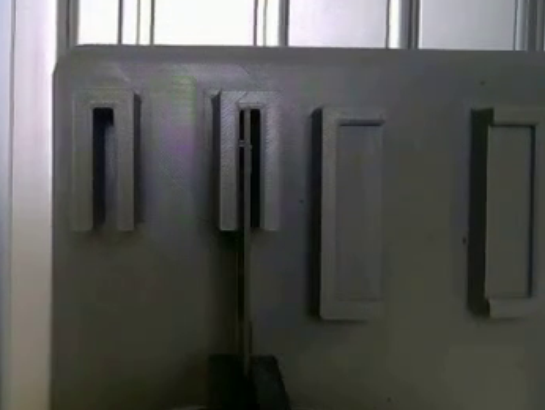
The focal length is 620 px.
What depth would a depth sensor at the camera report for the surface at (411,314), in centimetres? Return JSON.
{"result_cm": 18.5}
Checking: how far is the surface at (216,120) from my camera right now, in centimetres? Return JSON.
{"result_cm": 16.4}
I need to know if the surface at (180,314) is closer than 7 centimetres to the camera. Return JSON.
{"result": false}
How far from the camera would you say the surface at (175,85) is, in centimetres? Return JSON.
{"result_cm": 16.9}
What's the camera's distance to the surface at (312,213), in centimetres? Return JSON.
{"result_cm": 17.7}
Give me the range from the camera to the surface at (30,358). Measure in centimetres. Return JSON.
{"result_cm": 17.4}
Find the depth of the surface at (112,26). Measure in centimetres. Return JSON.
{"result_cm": 17.4}
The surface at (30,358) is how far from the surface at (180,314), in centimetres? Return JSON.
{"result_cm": 4.6}
